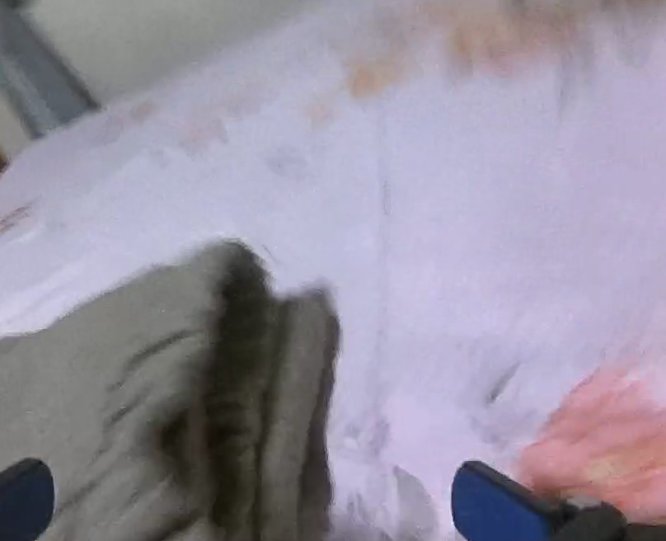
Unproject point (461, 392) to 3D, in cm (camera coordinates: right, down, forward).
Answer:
(4.7, 4.3, 21.5)

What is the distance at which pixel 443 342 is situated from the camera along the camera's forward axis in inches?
9.46

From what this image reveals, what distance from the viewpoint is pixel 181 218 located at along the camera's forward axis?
0.488 metres

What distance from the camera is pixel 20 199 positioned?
983 mm

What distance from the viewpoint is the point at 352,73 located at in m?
0.571

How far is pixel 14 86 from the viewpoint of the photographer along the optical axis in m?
1.529

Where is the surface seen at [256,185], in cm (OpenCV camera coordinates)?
(-5.7, -6.5, 46.2)

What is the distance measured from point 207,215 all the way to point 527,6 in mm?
343

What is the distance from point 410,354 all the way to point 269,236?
0.554ft

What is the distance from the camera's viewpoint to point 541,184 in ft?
0.954

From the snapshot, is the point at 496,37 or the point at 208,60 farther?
the point at 208,60

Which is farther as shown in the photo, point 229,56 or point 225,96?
point 229,56

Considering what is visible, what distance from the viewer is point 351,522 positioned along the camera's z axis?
0.627ft

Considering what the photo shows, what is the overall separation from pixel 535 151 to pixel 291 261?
0.494ft

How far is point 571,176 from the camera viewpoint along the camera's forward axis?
28.4cm

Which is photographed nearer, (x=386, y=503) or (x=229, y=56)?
(x=386, y=503)

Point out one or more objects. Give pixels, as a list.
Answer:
- pants [187, 412]

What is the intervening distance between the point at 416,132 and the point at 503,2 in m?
0.246
